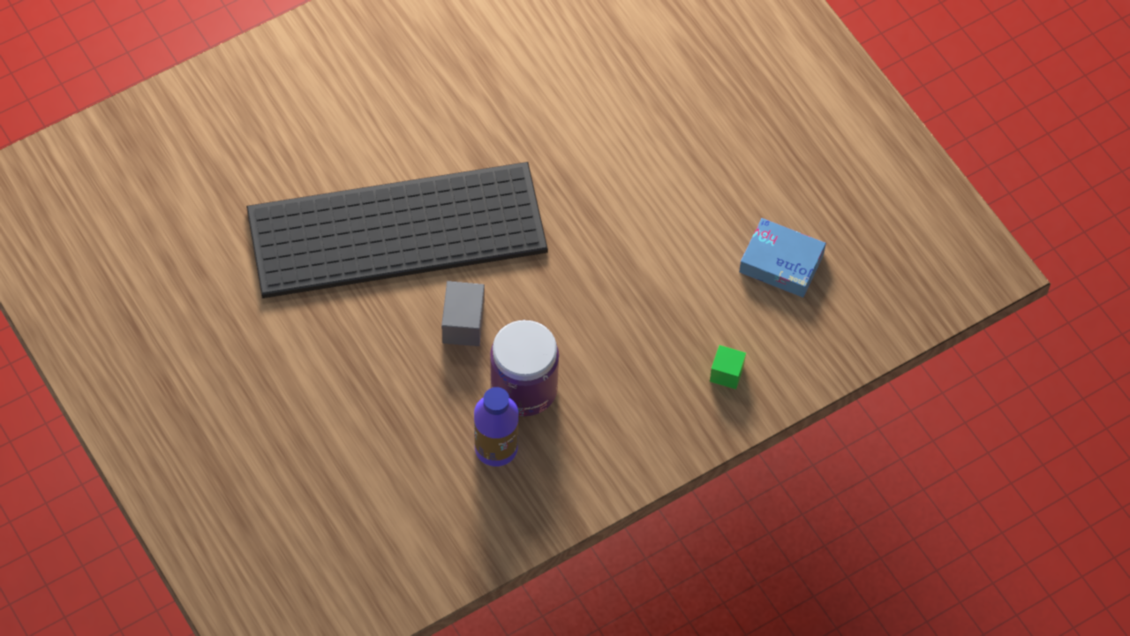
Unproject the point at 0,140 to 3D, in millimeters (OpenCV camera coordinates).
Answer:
(-878, -277, 4599)

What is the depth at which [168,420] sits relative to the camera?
3549mm

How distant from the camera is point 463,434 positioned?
3548 millimetres

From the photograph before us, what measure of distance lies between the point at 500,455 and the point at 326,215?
40.1 cm

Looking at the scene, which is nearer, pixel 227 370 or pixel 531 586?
pixel 227 370

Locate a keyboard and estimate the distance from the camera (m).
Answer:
(395, 230), 3.666 m

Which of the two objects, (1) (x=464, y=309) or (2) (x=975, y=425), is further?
(2) (x=975, y=425)

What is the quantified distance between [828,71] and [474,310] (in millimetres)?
595

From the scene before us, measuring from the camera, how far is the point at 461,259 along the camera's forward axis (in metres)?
3.651

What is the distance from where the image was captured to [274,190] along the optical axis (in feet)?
12.173

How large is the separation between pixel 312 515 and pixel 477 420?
0.229 metres

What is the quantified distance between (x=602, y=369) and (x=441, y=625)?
1.253ft

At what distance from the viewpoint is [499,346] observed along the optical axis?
348.9 centimetres

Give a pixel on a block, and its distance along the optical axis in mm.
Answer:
[463, 314], 3577 mm

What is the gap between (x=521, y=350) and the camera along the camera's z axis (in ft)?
11.440

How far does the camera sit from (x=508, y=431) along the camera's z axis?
136.12 inches

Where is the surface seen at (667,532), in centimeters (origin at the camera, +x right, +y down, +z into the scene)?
(14.9, 31.1, 429.4)

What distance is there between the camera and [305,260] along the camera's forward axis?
3.642 metres
